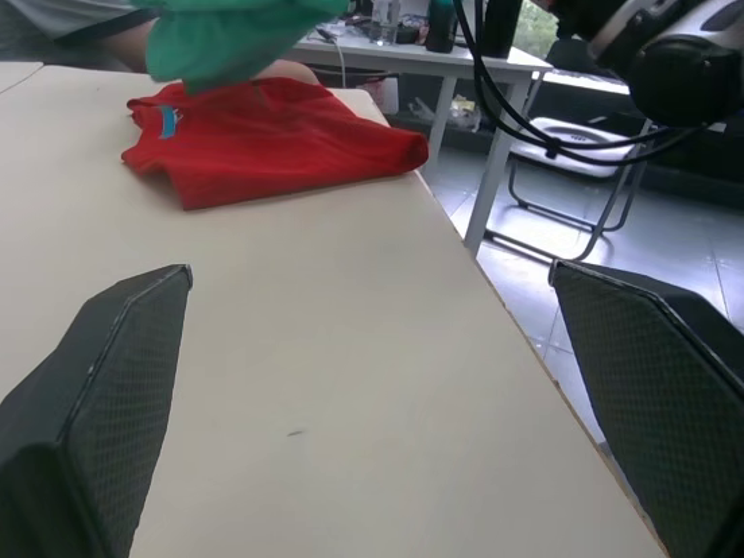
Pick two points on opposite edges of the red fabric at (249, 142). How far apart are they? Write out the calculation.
Real size ≈ 22.4 cm
Opposite edges: (126, 149), (417, 134)
Apparent size = √((417 - 126)² + (149 - 134)²) = 291 px
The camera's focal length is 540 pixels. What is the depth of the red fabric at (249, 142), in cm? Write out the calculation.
Depth = focal length × real size / apparent size = 540 × 22.4 / 291 = 41.6 cm
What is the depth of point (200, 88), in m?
0.48
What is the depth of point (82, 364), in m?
0.06
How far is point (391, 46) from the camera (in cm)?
118.5
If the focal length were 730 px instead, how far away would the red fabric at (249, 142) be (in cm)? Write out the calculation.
Depth = focal length × real size / apparent size = 730 × 22.4 / 291 = 56.2 cm
